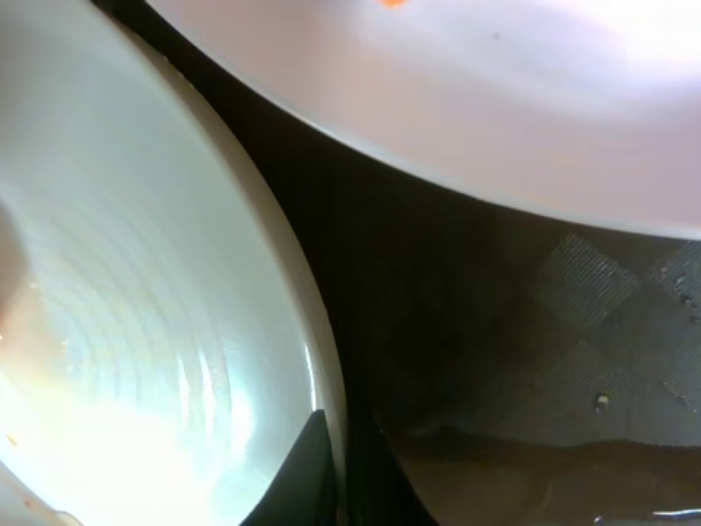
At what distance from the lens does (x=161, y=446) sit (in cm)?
12.6

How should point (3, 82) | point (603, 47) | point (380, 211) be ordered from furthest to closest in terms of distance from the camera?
point (3, 82) > point (380, 211) > point (603, 47)

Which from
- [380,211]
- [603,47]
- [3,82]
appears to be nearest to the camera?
[603,47]

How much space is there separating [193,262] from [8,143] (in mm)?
61

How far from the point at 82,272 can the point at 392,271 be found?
0.078 m

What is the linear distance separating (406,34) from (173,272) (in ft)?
0.222

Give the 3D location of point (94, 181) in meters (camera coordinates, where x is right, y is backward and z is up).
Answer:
(-0.058, -0.105, 0.018)

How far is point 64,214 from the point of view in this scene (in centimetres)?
11.2

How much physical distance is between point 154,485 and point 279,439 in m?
0.055

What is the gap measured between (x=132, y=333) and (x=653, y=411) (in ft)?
0.361

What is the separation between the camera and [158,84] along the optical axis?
0.087 meters

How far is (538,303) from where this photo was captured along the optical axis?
0.261 ft

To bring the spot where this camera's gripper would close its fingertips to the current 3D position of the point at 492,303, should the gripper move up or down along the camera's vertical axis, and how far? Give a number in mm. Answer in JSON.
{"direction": "up", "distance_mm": 28}

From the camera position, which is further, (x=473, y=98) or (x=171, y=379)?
(x=171, y=379)

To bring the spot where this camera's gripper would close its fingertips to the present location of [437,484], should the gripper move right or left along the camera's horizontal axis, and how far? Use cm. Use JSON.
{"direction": "right", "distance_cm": 2.1}

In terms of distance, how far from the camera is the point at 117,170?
100 mm

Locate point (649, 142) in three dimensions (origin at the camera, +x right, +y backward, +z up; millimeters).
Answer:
(40, -63, 16)

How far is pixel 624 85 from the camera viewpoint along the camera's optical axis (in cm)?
6.3

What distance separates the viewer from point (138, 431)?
5.03 inches

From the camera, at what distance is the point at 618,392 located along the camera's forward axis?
0.259 feet

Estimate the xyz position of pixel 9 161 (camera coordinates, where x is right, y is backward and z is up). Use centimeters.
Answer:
(-8.5, -11.6, 2.5)

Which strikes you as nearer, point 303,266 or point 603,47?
point 603,47

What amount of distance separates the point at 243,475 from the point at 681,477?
0.295 ft

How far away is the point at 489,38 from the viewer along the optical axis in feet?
0.218

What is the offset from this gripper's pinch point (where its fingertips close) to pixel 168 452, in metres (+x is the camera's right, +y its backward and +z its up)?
(-0.046, -0.030, -0.016)

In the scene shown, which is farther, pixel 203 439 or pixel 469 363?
pixel 203 439

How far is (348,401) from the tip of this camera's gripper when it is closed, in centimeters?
0.7
